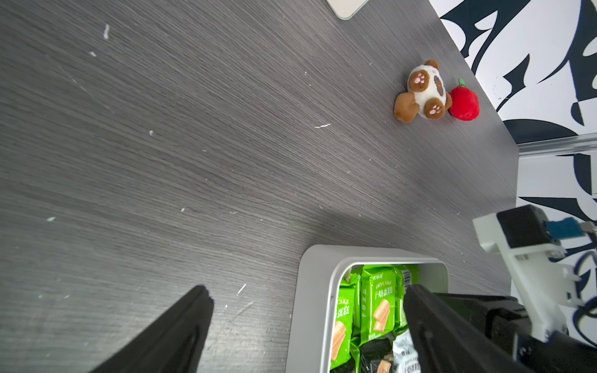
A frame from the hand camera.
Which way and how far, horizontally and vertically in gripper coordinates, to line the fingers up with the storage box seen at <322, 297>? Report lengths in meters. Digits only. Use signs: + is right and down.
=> 0.018, 0.072
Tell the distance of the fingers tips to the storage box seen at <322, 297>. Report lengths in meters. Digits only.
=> 0.091
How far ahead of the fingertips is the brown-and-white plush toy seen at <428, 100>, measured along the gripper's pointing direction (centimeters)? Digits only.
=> 26.2
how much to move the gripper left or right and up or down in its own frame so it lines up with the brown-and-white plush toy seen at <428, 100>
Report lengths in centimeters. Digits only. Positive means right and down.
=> 18.7, -4.9
